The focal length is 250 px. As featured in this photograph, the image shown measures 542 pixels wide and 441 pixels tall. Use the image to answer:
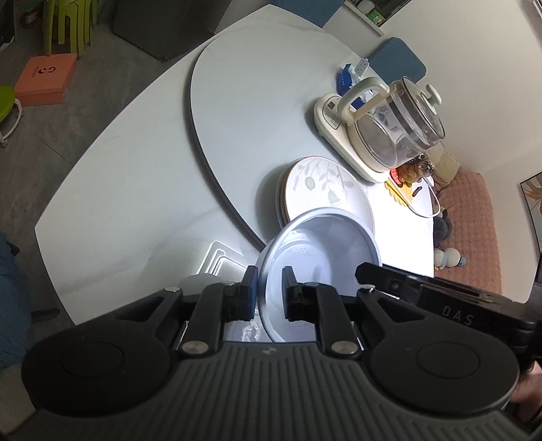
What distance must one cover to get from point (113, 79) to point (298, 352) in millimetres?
1635

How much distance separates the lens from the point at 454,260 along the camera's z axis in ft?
4.393

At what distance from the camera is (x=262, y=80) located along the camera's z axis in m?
0.500

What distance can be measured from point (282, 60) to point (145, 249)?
1.838 ft

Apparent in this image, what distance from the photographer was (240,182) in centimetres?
37.6

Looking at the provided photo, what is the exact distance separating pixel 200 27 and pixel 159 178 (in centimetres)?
159.6

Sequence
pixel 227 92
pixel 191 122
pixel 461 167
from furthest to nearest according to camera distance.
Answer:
pixel 461 167 > pixel 227 92 > pixel 191 122

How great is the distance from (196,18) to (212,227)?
153.5 centimetres

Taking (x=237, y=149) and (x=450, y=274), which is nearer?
(x=237, y=149)

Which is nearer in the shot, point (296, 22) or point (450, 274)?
point (296, 22)

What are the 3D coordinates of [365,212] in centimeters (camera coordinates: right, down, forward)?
(16.7, 0.0, 43.0)

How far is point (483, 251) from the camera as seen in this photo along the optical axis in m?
1.285

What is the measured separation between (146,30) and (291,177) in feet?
5.089

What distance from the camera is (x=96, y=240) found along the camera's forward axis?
0.859ft

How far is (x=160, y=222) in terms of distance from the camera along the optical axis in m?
0.315

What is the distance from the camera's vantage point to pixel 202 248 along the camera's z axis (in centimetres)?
33.3

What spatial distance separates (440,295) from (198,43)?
2.019 m

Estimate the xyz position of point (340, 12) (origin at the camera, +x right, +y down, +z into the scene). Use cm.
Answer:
(46.1, -130.3, 123.7)

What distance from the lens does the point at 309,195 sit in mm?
404

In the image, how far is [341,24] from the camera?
130.4 centimetres

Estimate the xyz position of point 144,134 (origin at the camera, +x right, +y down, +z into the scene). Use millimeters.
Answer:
(-192, -117, 342)

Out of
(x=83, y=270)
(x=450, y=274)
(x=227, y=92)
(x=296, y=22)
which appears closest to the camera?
(x=83, y=270)

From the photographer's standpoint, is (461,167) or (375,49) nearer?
(375,49)
